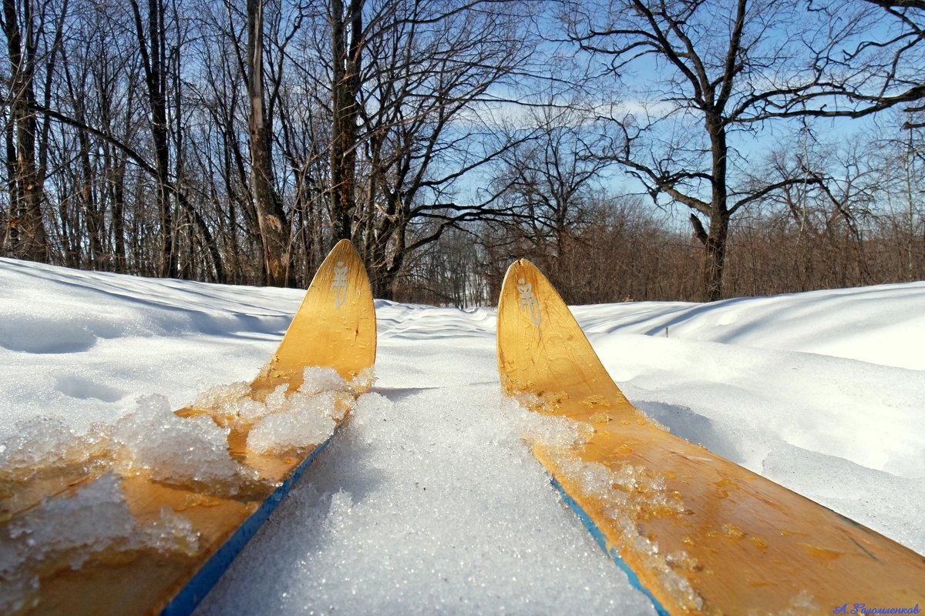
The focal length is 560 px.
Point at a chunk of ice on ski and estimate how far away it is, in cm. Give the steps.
Location: (176, 447)
Opposite edges: (116, 425), (257, 477)
Size in pixels = sqrt((257 - 116)^2 + (477 - 425)^2) = 150 px
Actual size ≈ 5.4 cm
Distance = focal length * actual size / size in pixels = 560 * 5.4 / 150 = 20.2 cm
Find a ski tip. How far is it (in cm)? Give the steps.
Location: (549, 347)
Opposite edges: (504, 277), (589, 413)
Size in pixels = sqrt((589 - 504)^2 + (413 - 277)^2) = 160 px
Actual size ≈ 10.6 cm
Distance = focal length * actual size / size in pixels = 560 * 10.6 / 160 = 37.1 cm
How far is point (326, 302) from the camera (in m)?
0.411
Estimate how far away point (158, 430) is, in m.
0.203
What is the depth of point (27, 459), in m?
0.189
